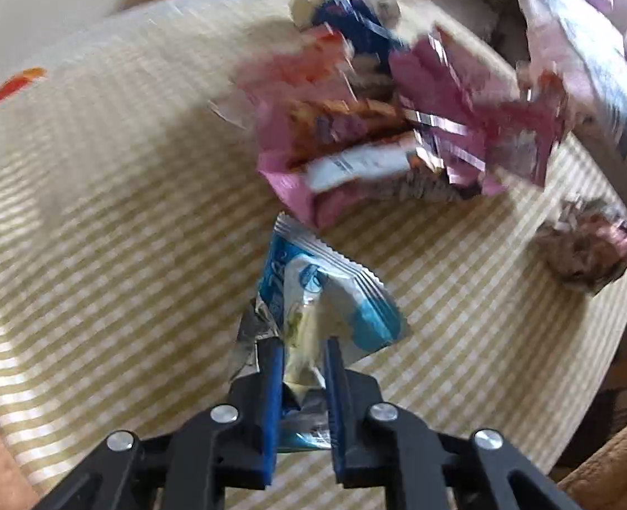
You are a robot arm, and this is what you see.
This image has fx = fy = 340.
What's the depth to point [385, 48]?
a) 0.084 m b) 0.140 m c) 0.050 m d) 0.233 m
d
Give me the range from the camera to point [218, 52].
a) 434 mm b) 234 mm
b
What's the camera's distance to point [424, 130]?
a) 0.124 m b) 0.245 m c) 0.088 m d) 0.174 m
d
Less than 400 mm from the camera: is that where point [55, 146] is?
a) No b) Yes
b
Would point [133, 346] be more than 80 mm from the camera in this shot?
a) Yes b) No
a
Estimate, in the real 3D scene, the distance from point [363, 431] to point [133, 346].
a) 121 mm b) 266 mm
a
